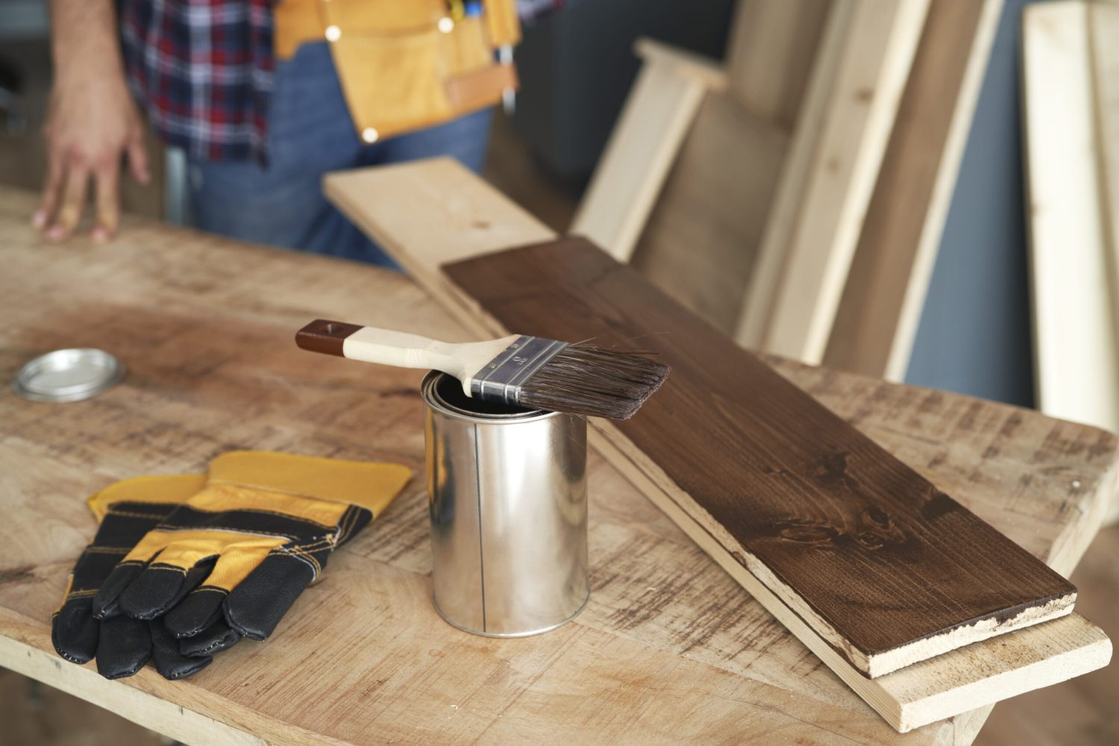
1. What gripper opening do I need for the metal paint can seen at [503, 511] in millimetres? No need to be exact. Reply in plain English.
The real-world width of the metal paint can seen at [503, 511] is close to 89 millimetres.
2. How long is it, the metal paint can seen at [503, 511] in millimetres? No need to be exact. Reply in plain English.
Along its longest axis, the metal paint can seen at [503, 511] measures 152 millimetres.
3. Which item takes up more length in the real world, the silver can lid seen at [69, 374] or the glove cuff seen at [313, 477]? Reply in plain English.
Size-wise, of the silver can lid seen at [69, 374] and the glove cuff seen at [313, 477], the bigger one is the glove cuff.
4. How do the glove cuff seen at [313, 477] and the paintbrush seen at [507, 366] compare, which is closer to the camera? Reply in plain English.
For the glove cuff seen at [313, 477] versus the paintbrush seen at [507, 366], closer to the camera is the paintbrush.
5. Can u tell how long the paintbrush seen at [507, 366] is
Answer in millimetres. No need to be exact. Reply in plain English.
A ruler laid along the paintbrush seen at [507, 366] would read about 206 millimetres.
